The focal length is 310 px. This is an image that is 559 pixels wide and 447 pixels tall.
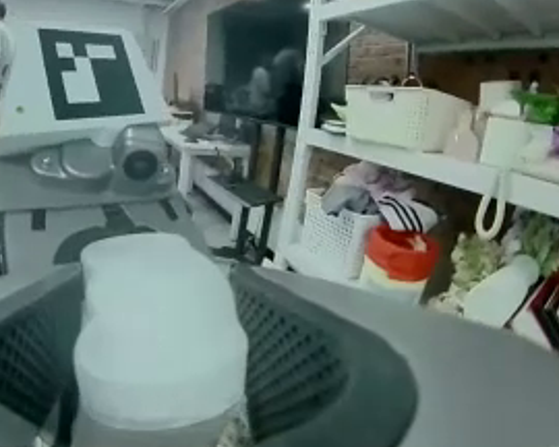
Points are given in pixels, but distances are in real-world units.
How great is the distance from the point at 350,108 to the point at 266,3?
0.947m

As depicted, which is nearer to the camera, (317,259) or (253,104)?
(317,259)

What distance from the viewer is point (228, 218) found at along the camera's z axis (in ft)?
9.189

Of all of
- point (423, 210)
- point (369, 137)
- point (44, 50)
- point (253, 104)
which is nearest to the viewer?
point (44, 50)

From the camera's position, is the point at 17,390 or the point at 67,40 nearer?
the point at 17,390

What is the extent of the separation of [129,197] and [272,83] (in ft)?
4.756

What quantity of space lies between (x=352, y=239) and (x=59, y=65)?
36.67 inches

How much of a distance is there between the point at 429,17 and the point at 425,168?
470 mm

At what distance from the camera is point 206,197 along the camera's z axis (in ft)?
10.188

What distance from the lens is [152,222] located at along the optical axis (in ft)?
0.516

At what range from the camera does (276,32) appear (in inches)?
52.71

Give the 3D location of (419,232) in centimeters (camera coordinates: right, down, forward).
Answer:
(39.5, 3.9, 95.3)

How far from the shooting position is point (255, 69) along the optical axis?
4.955 feet

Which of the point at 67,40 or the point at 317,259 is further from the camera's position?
the point at 317,259

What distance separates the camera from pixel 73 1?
3002 mm

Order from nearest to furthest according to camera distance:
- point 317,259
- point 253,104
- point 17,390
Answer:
1. point 17,390
2. point 317,259
3. point 253,104

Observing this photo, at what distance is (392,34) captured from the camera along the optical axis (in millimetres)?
1082

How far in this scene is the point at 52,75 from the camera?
0.101 meters

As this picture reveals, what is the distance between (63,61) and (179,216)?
0.104m

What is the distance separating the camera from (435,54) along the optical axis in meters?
1.223

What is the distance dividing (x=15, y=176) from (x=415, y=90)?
78.6 centimetres

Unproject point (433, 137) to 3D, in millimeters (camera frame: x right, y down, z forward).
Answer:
(375, -179, 756)

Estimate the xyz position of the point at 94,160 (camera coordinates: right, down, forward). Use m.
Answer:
(-0.085, -0.026, 0.127)
